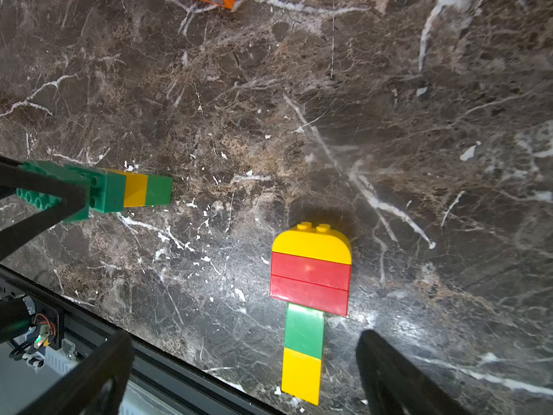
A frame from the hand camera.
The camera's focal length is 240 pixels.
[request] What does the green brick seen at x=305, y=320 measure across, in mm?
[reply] 31
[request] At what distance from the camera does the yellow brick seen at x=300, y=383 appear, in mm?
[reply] 201
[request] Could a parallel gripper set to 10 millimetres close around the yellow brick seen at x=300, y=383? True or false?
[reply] False.
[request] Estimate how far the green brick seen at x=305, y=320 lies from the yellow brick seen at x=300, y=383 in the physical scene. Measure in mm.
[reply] 52
